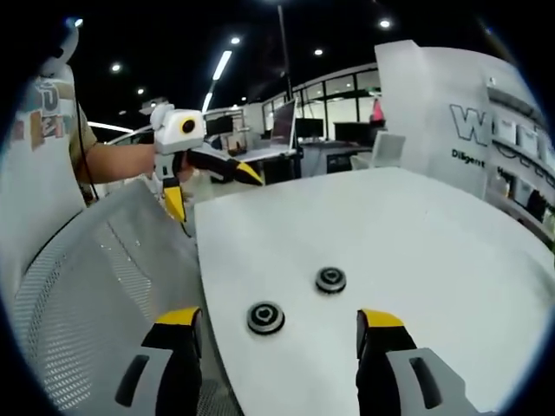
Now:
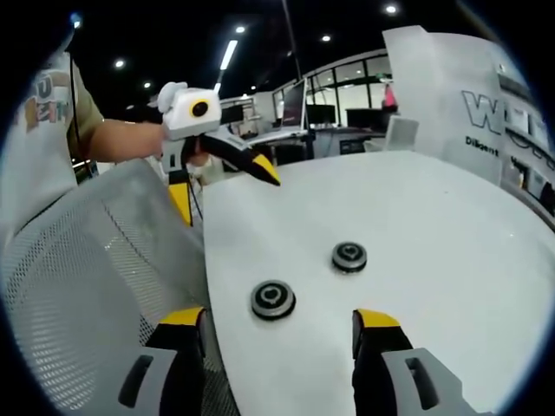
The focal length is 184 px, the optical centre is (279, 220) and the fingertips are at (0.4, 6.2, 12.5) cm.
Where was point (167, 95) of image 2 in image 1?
[159, 115]
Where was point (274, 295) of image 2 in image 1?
[267, 314]
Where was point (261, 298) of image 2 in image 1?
[256, 317]
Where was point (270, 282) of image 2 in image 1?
[263, 303]
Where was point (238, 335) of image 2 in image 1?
[238, 347]
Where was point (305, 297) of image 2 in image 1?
[293, 315]
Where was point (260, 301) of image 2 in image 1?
[255, 319]
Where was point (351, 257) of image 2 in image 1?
[332, 281]
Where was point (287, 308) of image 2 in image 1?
[278, 324]
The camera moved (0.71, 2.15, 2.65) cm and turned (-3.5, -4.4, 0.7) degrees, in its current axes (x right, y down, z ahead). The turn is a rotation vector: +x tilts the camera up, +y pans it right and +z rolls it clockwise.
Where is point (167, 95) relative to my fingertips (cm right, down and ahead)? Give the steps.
In image 1: (159, 115)
Lens distortion: too large to triangulate
Depth: about 15.9 cm
Right of the camera: about -14.1 cm
Down from the camera: about -15.8 cm
From the fingertips = (right, down, depth) - fingertips = (-14.1, -15.8, 15.9) - (0.4, 6.2, 12.5) = (-14.5, -22.0, 3.4) cm
Is that point where the fingertips would close? no
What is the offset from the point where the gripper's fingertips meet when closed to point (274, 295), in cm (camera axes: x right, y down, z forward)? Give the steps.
In image 1: (267, 314)
Lens distortion: small
Without the rotation = (267, 314) rotated by (3.5, 4.4, -0.7) degrees = (282, 300)
Disparity in x = 282 - 274 = 8 px, too small to triangulate
Depth: about 16.3 cm
Right of the camera: about -0.5 cm
Down from the camera: about 7.0 cm
From the fingertips = (right, down, depth) - fingertips = (-0.5, 7.0, 16.3) - (0.4, 6.2, 12.5) = (-0.9, 0.8, 3.8) cm
Is that point where the fingertips would close? no
